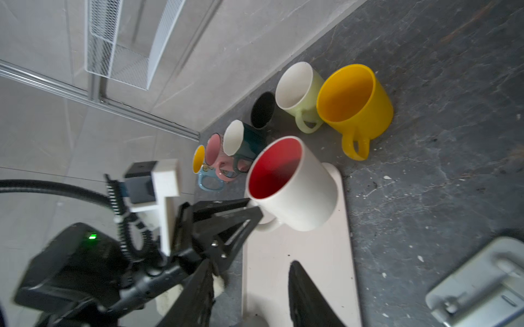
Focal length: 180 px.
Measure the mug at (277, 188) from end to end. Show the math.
Actual size ≈ 9.4 cm
Opposite edges: (249, 197), (329, 174)
Size in pixels = √((329 − 249)² + (197 − 174)²) = 83 px
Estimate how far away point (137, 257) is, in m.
0.19
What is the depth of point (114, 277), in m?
0.20
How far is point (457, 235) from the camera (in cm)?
21.8
